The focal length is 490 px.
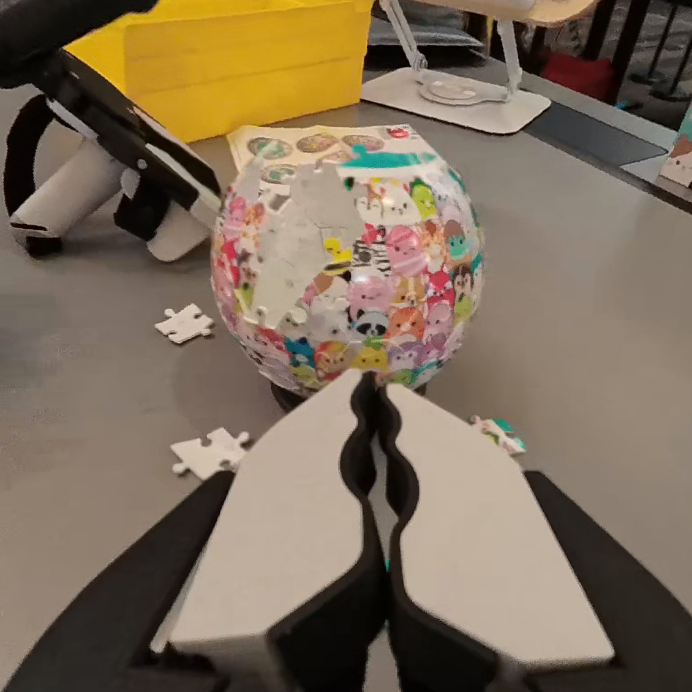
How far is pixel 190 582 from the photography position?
2.72 inches

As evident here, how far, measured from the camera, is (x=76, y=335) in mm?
325

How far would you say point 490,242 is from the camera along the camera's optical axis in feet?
1.375

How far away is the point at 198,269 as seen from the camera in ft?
1.256

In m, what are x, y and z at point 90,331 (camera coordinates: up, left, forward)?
(0.004, 0.158, 0.328)

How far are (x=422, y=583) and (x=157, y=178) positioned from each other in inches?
13.19

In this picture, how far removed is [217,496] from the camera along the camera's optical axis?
0.283 ft

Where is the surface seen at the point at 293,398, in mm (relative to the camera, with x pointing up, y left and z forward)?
(-31, 28, 271)

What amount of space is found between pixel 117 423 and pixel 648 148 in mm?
625

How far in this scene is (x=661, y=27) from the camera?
3757 millimetres

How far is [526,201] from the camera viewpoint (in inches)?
18.87

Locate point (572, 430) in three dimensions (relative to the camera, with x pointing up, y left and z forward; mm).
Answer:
(-49, -126, 261)

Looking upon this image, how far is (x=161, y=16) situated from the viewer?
2.219 feet

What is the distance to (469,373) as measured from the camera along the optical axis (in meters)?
0.298

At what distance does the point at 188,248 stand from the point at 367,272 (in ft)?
0.758
